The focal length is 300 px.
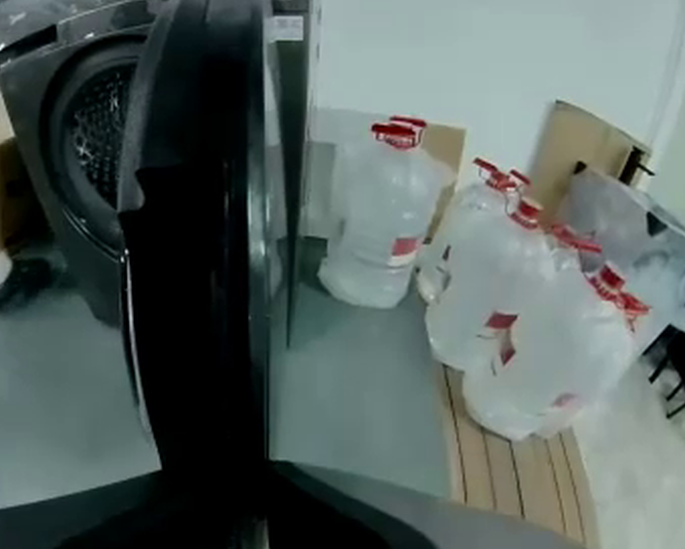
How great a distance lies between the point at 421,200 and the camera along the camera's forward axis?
2.524 ft

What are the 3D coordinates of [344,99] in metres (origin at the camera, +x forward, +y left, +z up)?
(1.038, -0.030, 0.616)

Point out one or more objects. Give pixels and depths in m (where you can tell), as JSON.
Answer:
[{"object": "open door", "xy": [201, 190]}, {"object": "washing machine", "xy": [69, 91], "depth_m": 0.335}]

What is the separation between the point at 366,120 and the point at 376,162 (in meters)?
0.277

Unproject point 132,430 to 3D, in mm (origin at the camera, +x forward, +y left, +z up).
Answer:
(474, 419, -323)

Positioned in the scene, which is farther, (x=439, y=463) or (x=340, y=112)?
(x=340, y=112)

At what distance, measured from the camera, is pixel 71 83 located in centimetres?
32.7

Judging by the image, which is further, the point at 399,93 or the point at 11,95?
the point at 399,93

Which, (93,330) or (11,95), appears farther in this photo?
(93,330)

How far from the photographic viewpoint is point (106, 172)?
0.463 meters

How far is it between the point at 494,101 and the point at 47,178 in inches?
53.15

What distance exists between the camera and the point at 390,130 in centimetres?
68.6

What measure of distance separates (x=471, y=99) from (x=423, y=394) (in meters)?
0.996

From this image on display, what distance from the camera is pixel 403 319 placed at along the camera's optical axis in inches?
35.91

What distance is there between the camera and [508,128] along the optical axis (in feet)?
3.611

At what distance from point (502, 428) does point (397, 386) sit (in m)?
0.307

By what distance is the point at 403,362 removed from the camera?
799 mm

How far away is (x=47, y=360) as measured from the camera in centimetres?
52.6
